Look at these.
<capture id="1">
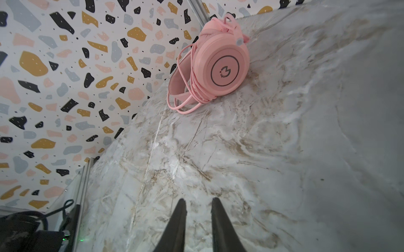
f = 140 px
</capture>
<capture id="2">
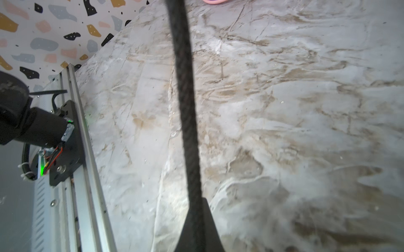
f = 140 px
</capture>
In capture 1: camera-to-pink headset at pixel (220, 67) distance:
0.238 m.
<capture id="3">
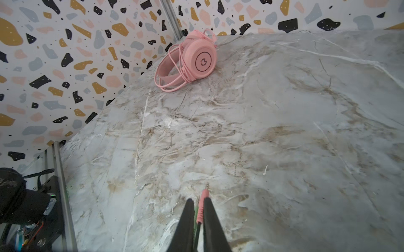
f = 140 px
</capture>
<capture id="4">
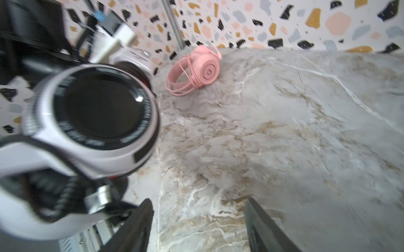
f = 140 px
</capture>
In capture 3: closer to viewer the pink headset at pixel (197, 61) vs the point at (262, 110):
The point at (262, 110).
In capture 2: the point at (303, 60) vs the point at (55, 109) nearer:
The point at (303, 60).
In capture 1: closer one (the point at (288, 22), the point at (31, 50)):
The point at (288, 22).
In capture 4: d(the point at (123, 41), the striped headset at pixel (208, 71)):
0.306 m.
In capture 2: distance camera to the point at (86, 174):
0.243 m.
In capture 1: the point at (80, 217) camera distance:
0.387 m.
